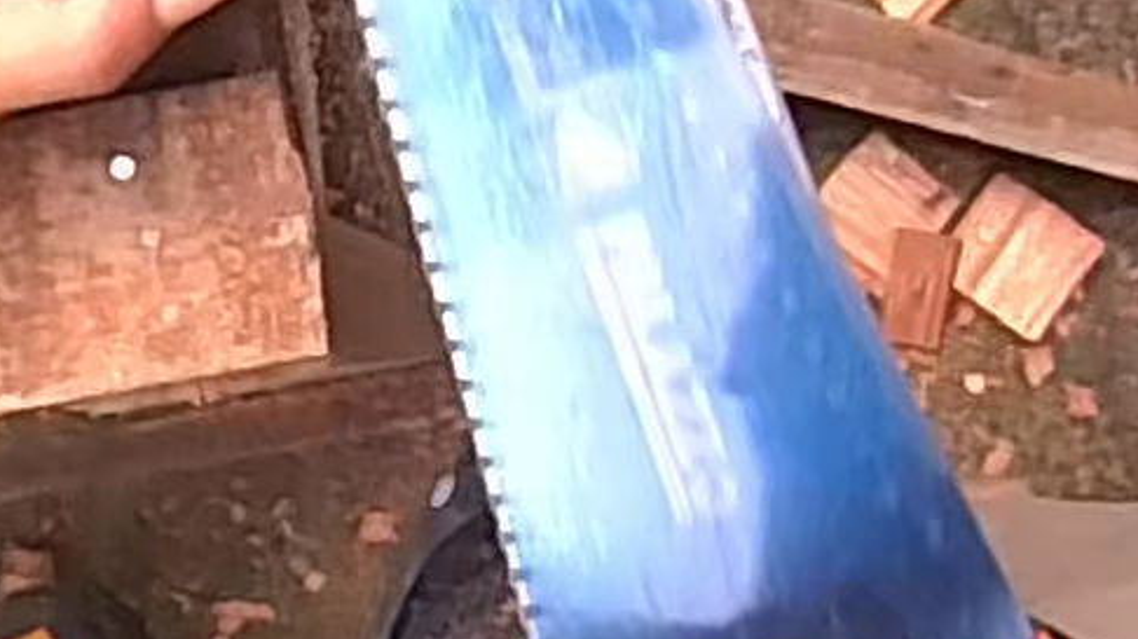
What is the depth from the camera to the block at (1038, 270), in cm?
75.9
